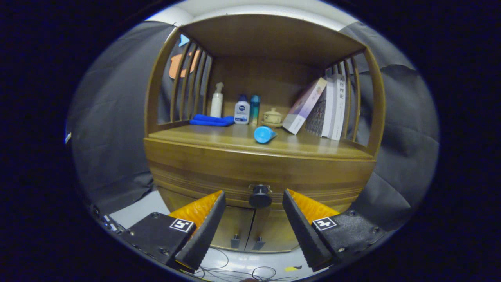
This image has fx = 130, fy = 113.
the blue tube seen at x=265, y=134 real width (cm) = 3.6
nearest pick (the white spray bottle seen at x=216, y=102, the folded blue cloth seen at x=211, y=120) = folded blue cloth
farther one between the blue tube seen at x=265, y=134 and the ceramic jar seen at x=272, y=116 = ceramic jar
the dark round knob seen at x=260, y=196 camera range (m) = 0.184
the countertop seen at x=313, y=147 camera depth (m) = 0.251
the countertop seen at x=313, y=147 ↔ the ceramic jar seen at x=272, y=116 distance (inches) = 9.8
